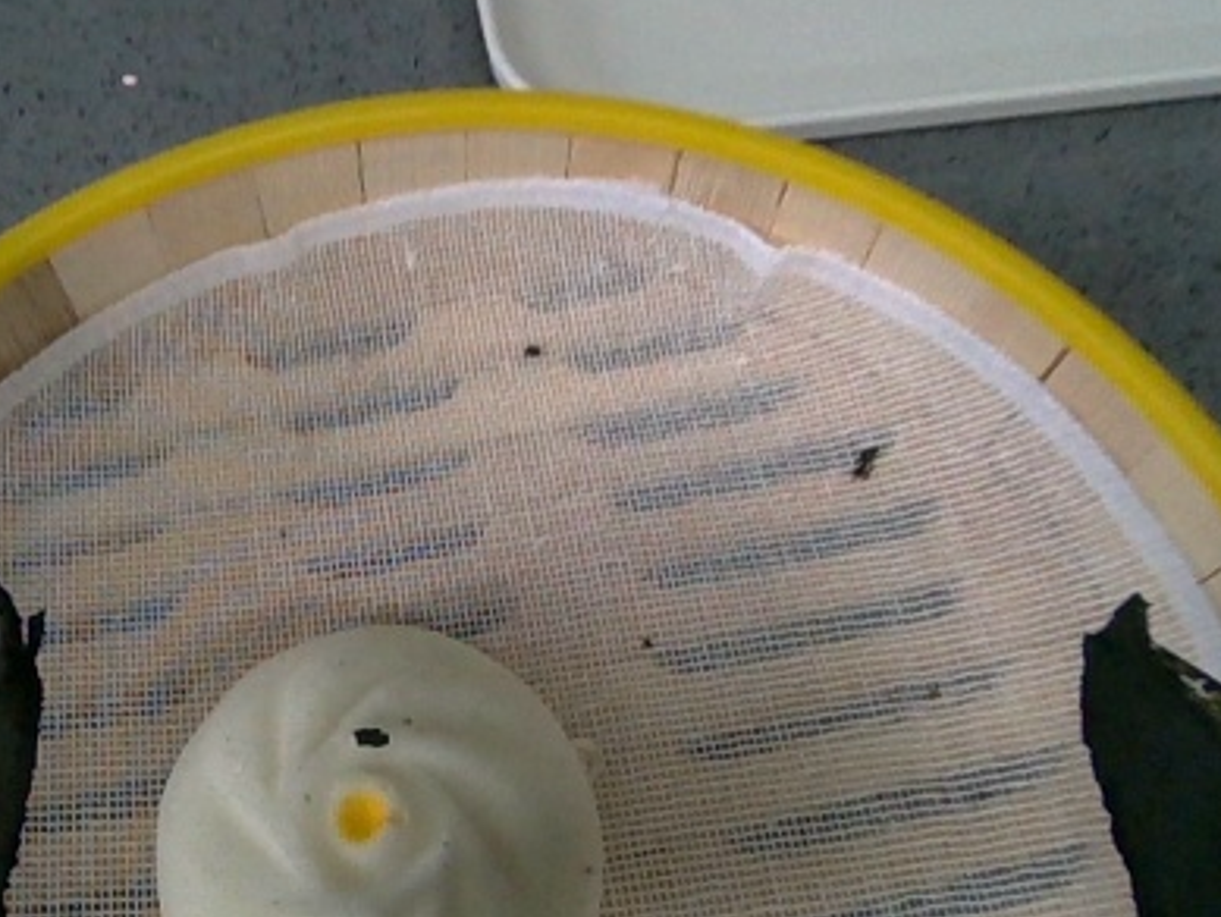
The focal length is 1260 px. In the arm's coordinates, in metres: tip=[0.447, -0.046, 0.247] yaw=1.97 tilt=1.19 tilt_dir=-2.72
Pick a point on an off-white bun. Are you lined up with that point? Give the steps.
Off-white bun: at (381, 906)
Where the gripper would land if lowered vertically: (531, 894)
Error right in the picture ≈ -0.018 m
Error up in the picture ≈ -0.003 m
Picture right, in the arm's axes = (cos(yaw), sin(yaw)) = (cos(1.97), sin(1.97)) = (-0.389, 0.921)
Picture up, in the arm's axes = (-sin(yaw), cos(yaw)) = (-0.921, -0.389)
Move = error right × picture right + error up × picture up = -0.018 × (-0.389, 0.921) + (-0.003) × (-0.921, -0.389) = (0.010, -0.015) m
Goal = tip + move = (0.447, -0.046) + (0.010, -0.015) = (0.457, -0.061) m
Distance to move = √(0.010² + (-0.015)²) = 0.018 m
Lined up (within 0.02 m)? 0.018 < 0.02, so yes
